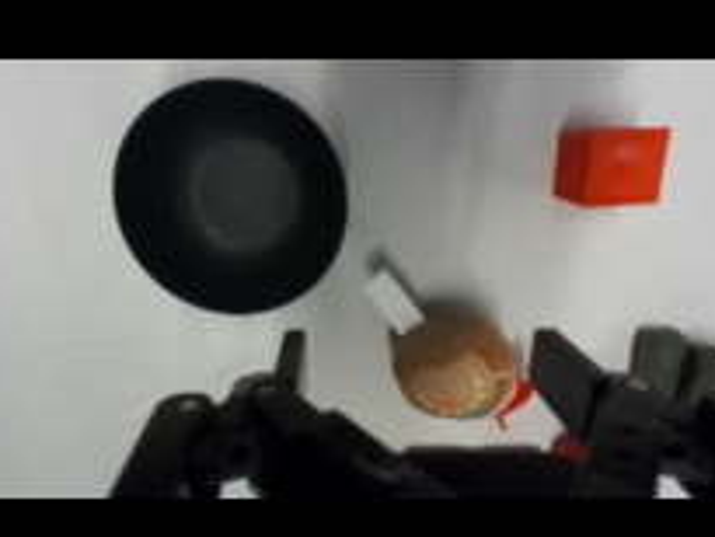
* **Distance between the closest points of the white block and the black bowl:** 41 mm
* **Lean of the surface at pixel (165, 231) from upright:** 27°
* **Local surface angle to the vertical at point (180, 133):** 23°
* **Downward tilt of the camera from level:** 74°
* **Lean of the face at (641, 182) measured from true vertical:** 85°
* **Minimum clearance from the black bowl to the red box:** 174 mm
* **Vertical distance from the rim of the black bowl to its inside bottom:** 61 mm
